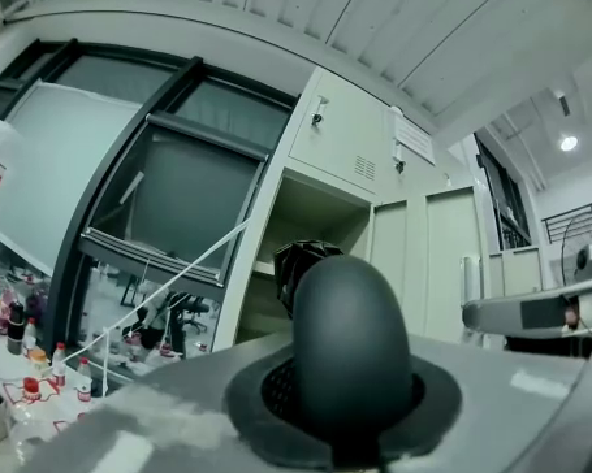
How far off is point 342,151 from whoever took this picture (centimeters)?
47.4 centimeters.
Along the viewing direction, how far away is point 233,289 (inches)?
13.1 inches.
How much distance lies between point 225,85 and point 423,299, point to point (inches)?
76.3 inches.
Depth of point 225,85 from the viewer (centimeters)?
136.9 centimeters.
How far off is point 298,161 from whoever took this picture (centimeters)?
42.9 centimeters.
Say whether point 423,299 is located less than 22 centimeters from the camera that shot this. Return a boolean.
False
